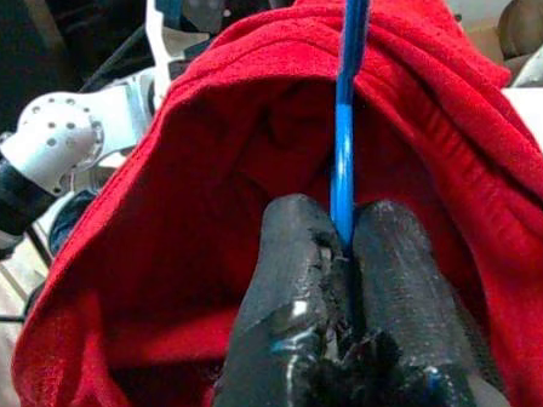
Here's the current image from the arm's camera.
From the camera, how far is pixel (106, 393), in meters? Its depth is about 0.171 m.
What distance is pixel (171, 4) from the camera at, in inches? Estimated at 11.5 in.
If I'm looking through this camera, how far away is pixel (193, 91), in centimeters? 12.5 cm from the camera.
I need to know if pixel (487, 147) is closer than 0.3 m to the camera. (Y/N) Y
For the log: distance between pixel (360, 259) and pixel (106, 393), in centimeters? Roughly 13.1 cm in a straight line.
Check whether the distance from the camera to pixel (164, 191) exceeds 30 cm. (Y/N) N
